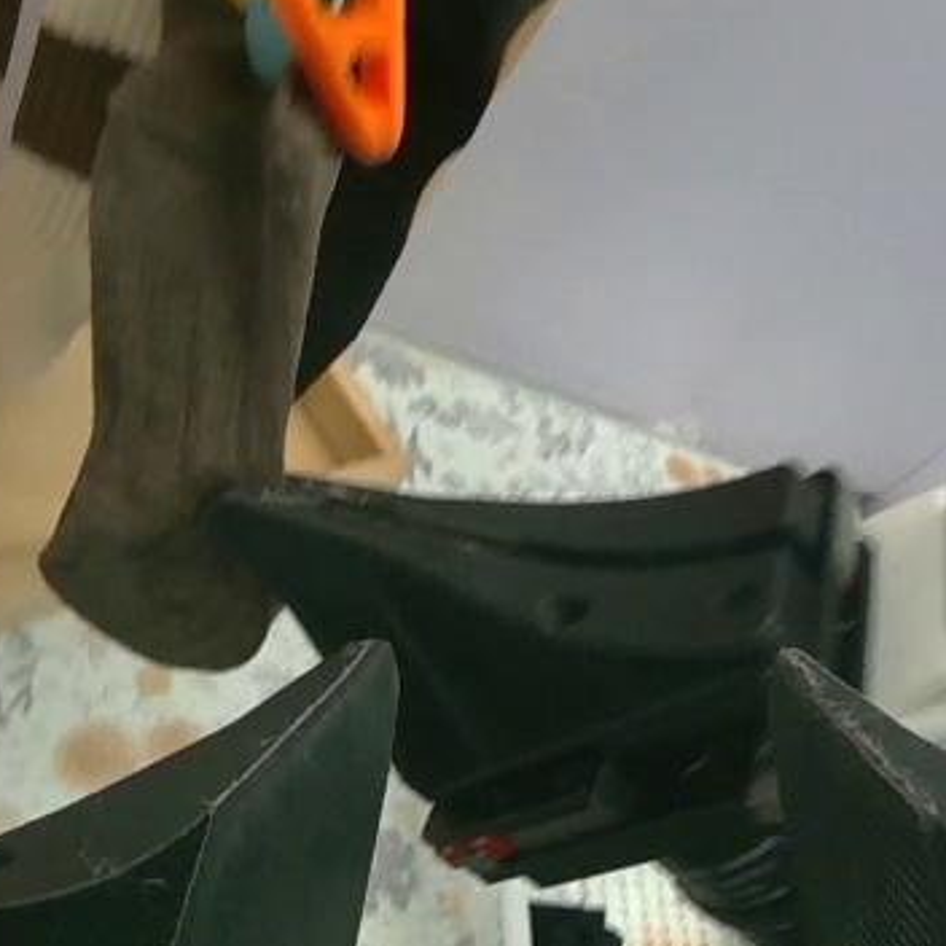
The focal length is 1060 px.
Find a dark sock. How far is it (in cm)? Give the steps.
Location: (213, 173)
Edges: (147, 656), (236, 17)
Span in pixels = sqrt((236 - 147)**2 + (656 - 17)**2) = 645 px
Real span ~ 13.7 cm
Distance from the camera = focal length * real span / span in pixels = 1060 * 13.7 / 645 = 22.5 cm
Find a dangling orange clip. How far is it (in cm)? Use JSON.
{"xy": [350, 49], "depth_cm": 20.8}
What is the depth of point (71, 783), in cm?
52.9
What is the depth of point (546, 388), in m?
0.926
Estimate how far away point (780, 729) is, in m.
0.139
